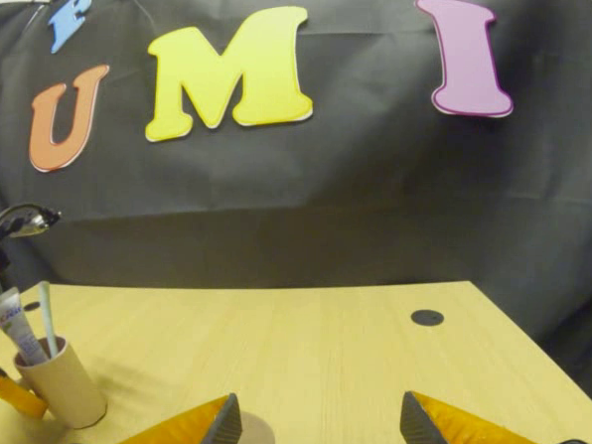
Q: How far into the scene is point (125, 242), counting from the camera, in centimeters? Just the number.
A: 66.2
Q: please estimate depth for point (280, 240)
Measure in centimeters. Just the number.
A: 60.1
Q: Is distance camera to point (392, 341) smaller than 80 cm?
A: Yes
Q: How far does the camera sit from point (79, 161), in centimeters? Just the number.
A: 66.1
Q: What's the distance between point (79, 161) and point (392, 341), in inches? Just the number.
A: 31.3
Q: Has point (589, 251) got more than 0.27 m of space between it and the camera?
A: Yes
